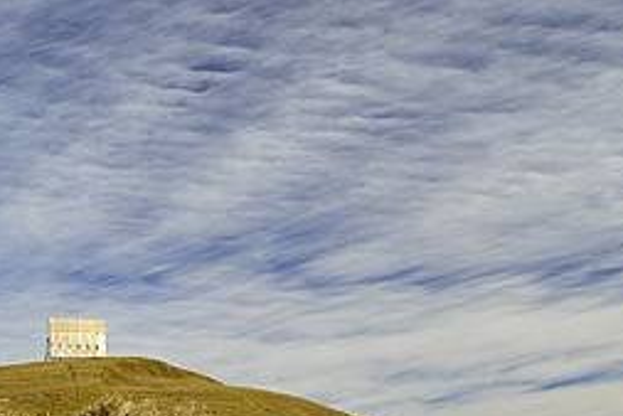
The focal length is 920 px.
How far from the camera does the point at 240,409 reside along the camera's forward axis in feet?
160

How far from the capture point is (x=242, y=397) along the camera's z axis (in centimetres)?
5409

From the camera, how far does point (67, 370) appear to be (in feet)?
208

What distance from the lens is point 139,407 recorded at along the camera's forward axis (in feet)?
65.7

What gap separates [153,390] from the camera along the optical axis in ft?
184

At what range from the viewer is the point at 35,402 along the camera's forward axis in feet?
148

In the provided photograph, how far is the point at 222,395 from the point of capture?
54198 millimetres
